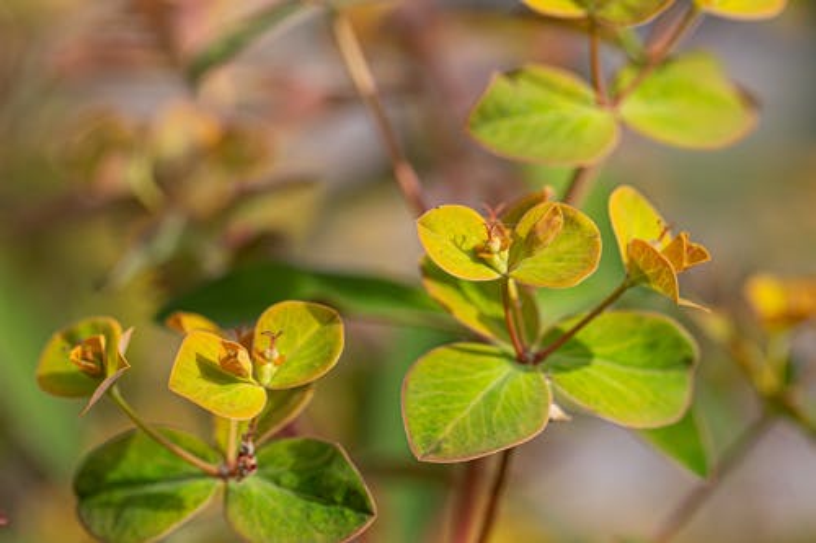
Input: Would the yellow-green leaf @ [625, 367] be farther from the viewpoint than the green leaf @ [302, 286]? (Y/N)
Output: N
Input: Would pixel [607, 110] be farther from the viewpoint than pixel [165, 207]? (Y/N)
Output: N
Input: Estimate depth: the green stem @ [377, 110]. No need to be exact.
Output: Depth: 228 millimeters.
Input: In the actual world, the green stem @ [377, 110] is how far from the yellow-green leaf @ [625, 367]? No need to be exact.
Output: Roughly 59 millimeters in a straight line.
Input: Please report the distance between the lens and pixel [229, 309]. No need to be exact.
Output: Roughly 216 millimeters from the viewpoint.
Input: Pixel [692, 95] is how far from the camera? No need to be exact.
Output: It's roughly 210 millimeters from the lens.
